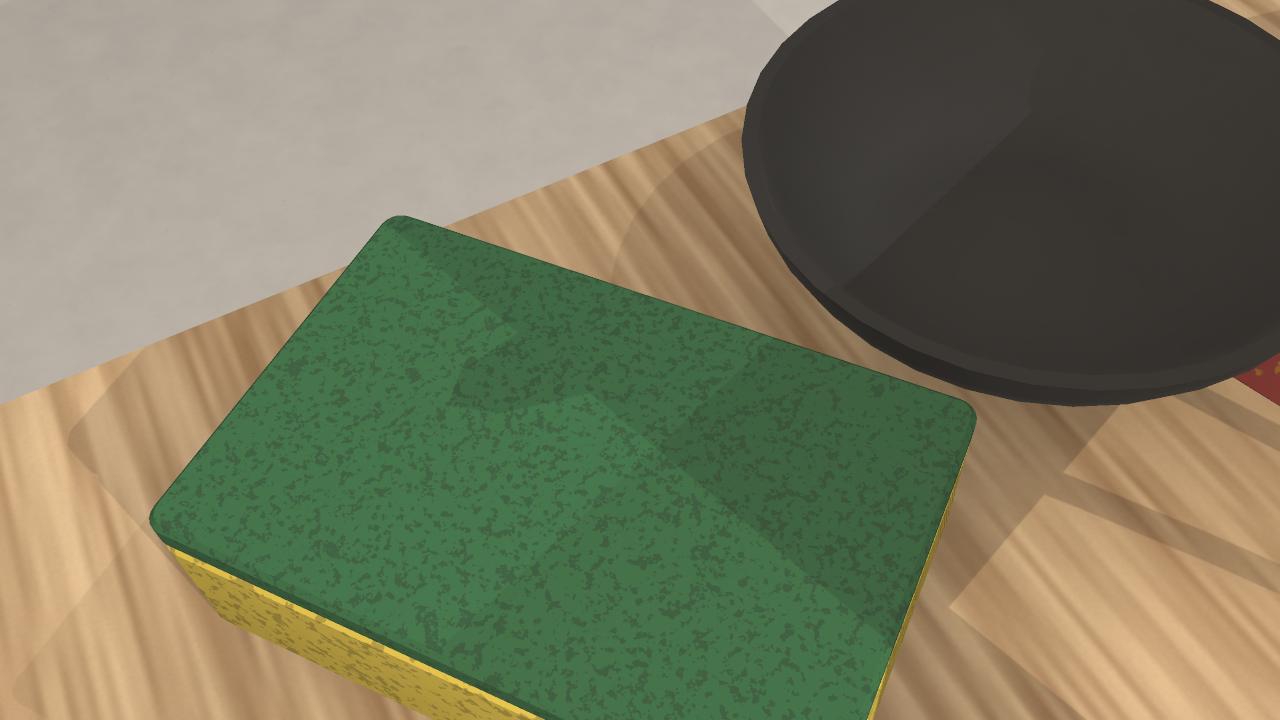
How far away from the viewer does the bowl seen at <1031, 189> sit?
Answer:
around 0.253 m
quick q: the sponge seen at <567, 498> under 0.07 m from the cam? Write 1 for yes and 0 for no.
Answer:
0
distance camera the surface at <1076, 691>
Answer:
around 0.192 m
The sponge seen at <567, 498> from the surface at <826, 268>, distance?
Answer:
around 0.080 m
Estimate how far from the lens the surface at <111, 43> is.
Answer:
around 1.727 m
What is the depth separation between the surface at <836, 401> and the surface at <23, 358>, the farther of the two?
Answer:
around 1.192 m
